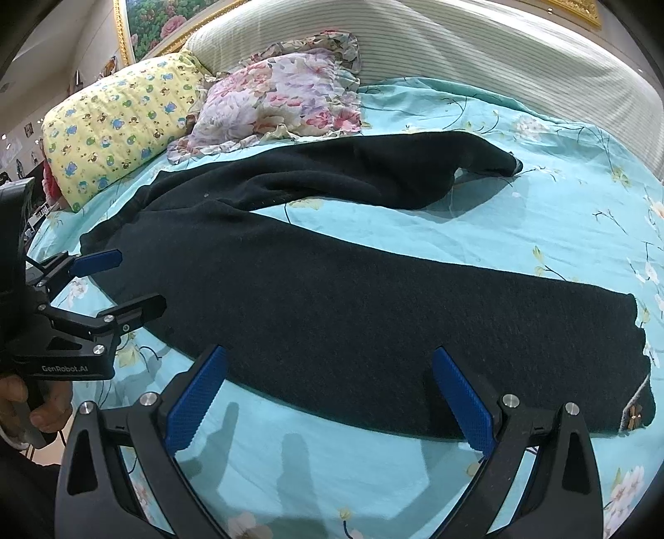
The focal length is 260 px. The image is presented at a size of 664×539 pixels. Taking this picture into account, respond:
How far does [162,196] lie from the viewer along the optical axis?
0.34 meters

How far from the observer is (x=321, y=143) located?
0.29 metres

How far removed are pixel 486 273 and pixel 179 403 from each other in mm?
195

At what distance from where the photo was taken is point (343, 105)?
1.411ft

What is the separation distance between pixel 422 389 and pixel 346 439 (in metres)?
0.05

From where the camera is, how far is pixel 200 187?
0.33 meters

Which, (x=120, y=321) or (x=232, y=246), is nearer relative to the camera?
(x=120, y=321)

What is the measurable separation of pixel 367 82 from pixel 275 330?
54.5cm

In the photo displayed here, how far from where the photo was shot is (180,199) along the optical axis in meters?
0.32

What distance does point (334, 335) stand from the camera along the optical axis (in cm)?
15.8

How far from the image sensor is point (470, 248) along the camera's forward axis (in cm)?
19.1

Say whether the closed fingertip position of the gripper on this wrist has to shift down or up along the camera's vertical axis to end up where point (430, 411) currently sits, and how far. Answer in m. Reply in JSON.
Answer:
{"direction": "down", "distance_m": 0.037}

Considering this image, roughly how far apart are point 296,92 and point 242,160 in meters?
0.22

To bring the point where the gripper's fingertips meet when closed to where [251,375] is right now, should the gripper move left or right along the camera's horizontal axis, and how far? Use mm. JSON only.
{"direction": "left", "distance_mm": 51}

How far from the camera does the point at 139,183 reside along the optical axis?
1.484 feet

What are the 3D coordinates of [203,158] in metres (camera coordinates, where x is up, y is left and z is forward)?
(0.253, 0.278, 0.471)

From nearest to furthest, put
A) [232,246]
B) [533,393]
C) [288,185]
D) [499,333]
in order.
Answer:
[533,393]
[499,333]
[232,246]
[288,185]

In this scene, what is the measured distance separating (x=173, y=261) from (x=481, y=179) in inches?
14.40

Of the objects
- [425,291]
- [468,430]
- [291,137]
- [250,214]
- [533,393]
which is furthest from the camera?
[291,137]

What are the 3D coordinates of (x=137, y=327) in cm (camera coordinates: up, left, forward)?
(-3.6, 12.7, 13.1)

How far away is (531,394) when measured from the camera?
0.322ft

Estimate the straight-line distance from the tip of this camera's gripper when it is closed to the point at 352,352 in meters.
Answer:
0.03

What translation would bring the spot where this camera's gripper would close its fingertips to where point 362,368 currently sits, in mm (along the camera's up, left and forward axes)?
(-19, -18, 11)

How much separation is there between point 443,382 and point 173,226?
32.6 centimetres

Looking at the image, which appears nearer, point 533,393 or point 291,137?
point 533,393

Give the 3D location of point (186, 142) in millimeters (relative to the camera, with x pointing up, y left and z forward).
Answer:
(346, 377, 530)

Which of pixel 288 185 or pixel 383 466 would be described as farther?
pixel 288 185
